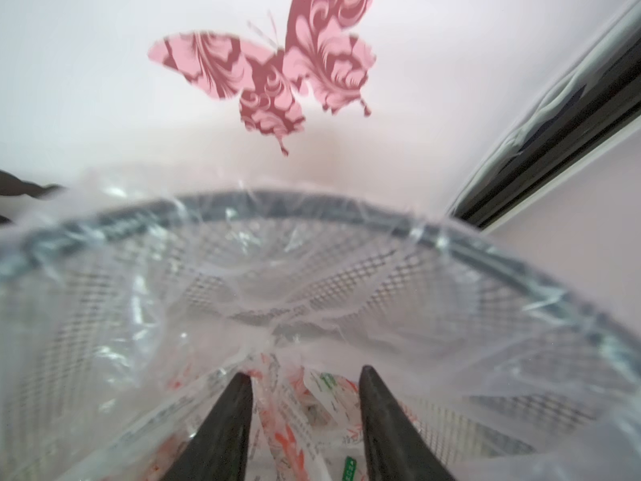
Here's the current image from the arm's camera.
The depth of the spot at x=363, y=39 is 206 millimeters.
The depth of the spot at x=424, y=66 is 232 millimeters.
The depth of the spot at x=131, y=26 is 173 millimeters.
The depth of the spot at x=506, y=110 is 285 millimeters.
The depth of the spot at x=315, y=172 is 314 millimeters.
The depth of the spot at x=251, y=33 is 189 millimeters.
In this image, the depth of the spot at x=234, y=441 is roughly 76 millimeters.
